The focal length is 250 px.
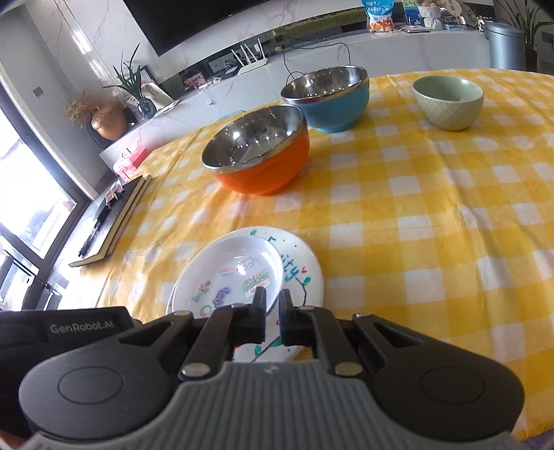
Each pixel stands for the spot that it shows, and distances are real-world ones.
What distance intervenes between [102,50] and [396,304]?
8.044 ft

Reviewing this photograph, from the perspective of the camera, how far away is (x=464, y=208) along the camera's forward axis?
0.19 metres

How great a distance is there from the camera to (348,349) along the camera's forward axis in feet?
0.21

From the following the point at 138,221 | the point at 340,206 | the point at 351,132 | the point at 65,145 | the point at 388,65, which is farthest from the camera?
the point at 65,145

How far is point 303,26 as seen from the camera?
4.150 feet

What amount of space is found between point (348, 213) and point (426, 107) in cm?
17.2

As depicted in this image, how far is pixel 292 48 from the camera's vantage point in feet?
4.34

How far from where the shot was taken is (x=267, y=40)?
134.9cm

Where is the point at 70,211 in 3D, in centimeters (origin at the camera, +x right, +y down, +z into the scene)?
(-201.4, -22.0, 200.1)

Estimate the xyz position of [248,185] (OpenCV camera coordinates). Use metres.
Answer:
(-0.025, -0.051, 0.268)

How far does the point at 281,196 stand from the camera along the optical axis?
0.983 ft

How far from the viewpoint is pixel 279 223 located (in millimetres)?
272

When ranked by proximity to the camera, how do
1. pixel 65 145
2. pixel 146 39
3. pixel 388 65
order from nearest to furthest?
1. pixel 388 65
2. pixel 146 39
3. pixel 65 145

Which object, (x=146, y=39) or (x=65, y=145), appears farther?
(x=65, y=145)

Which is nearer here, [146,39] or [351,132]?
[351,132]

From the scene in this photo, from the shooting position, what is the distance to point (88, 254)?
0.38 metres

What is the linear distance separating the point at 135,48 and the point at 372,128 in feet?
6.57

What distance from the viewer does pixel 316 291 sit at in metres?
0.18

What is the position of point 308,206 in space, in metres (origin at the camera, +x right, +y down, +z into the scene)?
(0.038, -0.029, 0.271)

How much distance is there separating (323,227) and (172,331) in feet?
0.63

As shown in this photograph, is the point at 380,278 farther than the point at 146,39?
No

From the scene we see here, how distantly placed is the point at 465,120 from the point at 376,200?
0.17 metres

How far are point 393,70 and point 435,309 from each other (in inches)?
59.92
